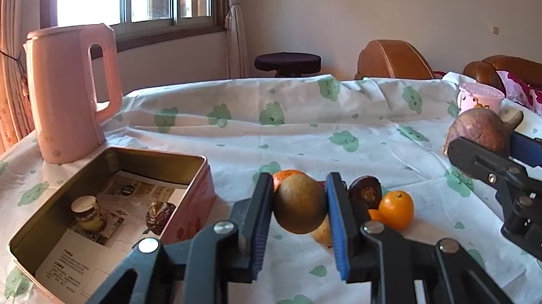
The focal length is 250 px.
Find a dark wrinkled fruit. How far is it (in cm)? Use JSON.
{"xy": [365, 191], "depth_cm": 23.5}
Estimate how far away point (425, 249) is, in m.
0.069
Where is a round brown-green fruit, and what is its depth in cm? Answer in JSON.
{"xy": [299, 203], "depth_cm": 10.3}
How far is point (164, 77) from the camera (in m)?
1.507
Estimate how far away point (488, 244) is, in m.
0.170
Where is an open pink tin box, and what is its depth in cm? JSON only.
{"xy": [113, 164], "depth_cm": 25.2}
